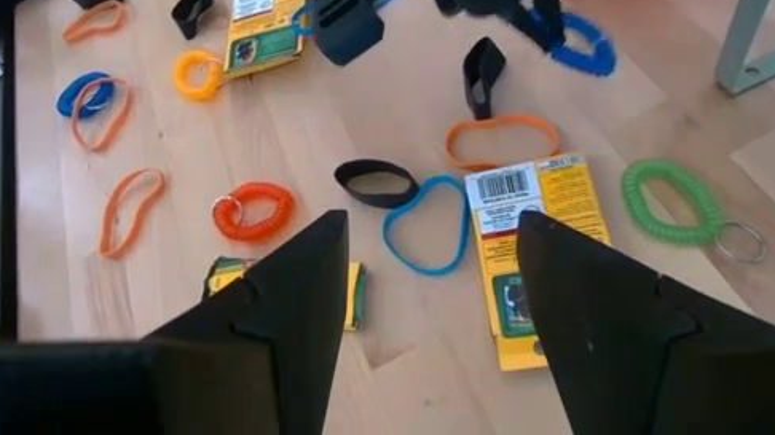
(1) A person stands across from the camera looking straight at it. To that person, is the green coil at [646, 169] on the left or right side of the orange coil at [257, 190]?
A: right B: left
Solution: B
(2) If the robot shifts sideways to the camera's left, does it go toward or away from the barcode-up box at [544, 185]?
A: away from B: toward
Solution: A
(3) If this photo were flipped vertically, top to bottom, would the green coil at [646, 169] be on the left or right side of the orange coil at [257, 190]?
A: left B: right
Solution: B
